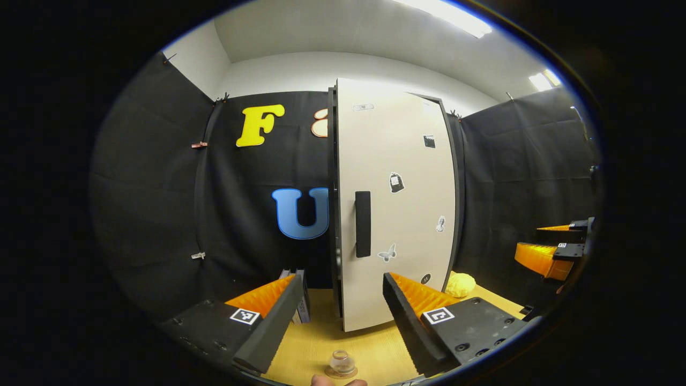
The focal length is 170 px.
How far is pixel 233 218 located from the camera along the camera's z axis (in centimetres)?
80.3

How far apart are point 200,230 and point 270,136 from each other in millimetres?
734

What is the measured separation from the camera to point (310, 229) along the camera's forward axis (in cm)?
86.9

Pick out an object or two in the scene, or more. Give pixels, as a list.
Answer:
- small clear glass bottle (342, 363)

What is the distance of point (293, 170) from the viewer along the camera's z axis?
2.882ft

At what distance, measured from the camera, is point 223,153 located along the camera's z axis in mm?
798

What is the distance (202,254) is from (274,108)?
1080 mm

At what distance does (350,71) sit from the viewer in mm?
979

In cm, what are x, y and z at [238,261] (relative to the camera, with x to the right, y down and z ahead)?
(-60.0, 44.3, 80.0)

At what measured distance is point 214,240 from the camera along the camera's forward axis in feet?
2.48

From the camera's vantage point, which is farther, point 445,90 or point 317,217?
point 445,90

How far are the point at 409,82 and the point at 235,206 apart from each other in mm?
1602

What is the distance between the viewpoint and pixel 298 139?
897 millimetres

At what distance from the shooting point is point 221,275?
749 mm

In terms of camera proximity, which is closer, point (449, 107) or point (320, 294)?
point (320, 294)

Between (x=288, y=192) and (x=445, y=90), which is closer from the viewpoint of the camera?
(x=288, y=192)

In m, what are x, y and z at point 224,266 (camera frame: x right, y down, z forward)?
(-0.701, 0.483, 0.765)

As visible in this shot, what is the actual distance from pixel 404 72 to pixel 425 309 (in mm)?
1664
